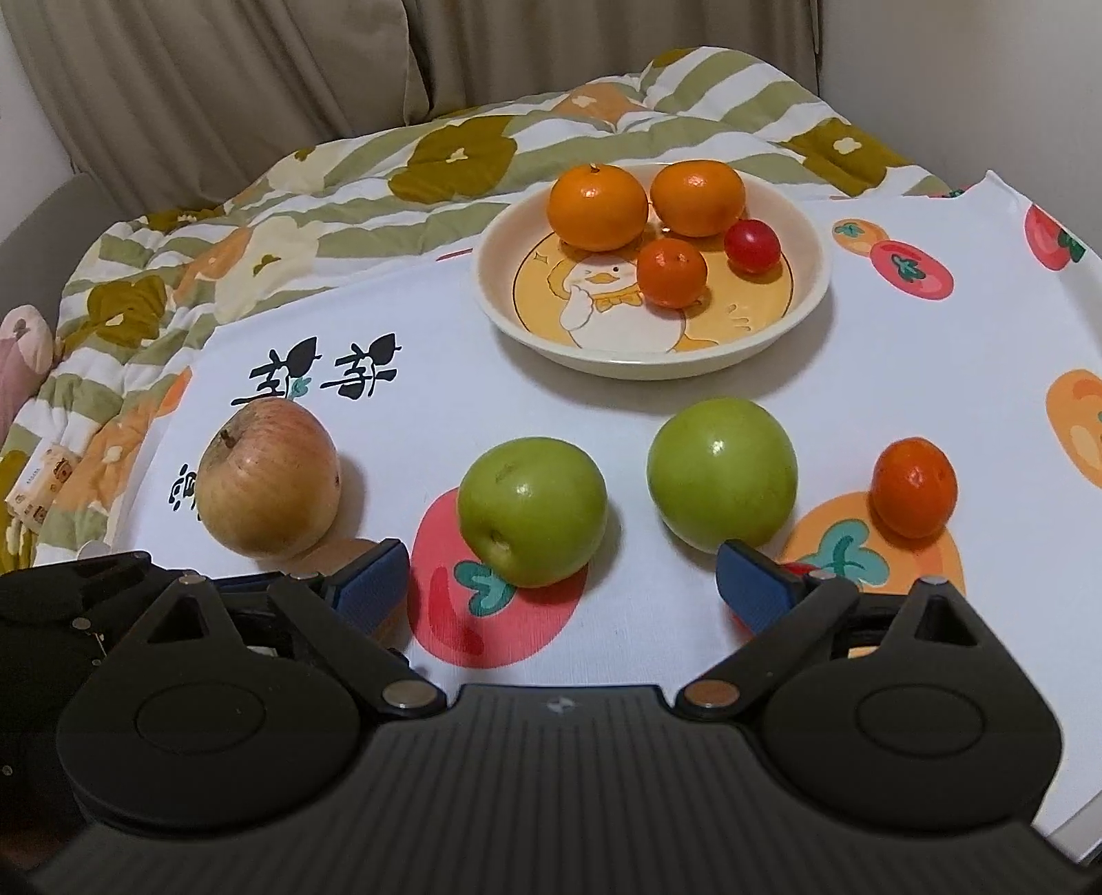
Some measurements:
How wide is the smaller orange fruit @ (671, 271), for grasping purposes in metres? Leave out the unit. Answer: 0.036
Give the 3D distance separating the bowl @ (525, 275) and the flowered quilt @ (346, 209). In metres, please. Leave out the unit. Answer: 0.705
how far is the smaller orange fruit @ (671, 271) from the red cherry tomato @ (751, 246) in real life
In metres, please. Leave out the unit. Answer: 0.054
